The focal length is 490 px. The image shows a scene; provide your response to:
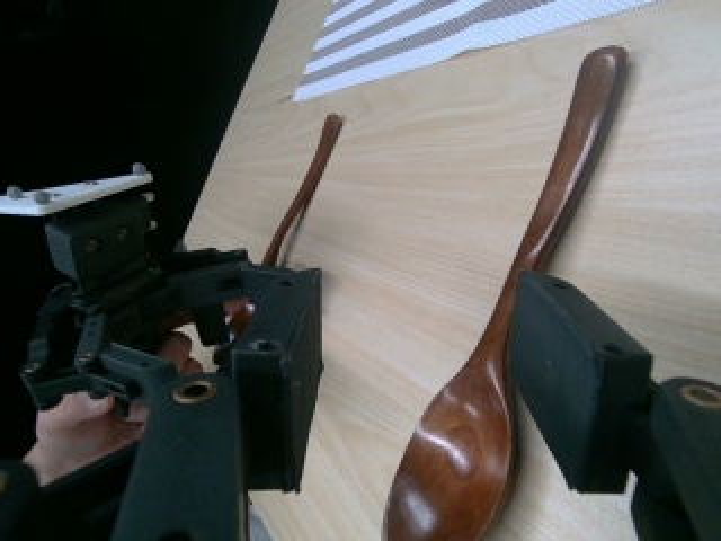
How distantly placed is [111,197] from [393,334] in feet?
0.580

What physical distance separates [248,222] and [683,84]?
33.1 cm

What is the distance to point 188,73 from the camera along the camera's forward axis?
3.591ft

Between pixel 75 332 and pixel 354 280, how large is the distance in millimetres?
143

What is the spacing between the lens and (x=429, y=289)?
205 mm

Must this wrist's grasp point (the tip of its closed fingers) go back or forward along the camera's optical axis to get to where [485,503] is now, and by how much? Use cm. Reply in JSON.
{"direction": "forward", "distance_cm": 2.7}

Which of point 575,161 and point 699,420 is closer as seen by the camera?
point 699,420

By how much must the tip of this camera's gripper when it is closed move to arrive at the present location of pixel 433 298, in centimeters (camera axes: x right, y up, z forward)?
(1.9, -0.5, 8.9)

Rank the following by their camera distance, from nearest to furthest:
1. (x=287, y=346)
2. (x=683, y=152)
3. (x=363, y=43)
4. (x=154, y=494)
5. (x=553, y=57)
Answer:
(x=154, y=494)
(x=287, y=346)
(x=683, y=152)
(x=553, y=57)
(x=363, y=43)

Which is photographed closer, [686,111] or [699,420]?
[699,420]

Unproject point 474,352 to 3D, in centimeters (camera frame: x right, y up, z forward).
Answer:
(3.7, -2.7, 16.0)

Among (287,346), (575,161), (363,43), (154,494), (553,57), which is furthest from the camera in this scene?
(363,43)

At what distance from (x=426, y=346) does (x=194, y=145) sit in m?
1.075

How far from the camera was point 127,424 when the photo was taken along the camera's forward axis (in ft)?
0.854

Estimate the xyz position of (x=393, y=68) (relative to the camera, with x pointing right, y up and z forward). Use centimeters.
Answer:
(2.0, 12.1, 29.3)

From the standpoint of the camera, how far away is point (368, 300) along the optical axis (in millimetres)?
239

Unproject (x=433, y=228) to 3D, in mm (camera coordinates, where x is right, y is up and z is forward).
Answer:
(32, 18, 216)

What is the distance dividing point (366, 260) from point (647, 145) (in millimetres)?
138

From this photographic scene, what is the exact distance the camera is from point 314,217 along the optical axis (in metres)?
0.316

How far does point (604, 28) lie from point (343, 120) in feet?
0.604

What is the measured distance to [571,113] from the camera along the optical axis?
16.5 centimetres

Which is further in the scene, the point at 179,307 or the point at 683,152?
the point at 179,307

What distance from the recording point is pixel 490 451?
144 mm

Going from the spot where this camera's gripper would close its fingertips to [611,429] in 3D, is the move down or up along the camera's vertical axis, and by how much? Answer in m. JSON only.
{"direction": "down", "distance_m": 0.017}

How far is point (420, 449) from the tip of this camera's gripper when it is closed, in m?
0.073

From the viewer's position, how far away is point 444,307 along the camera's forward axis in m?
0.194

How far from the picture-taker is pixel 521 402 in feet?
0.497
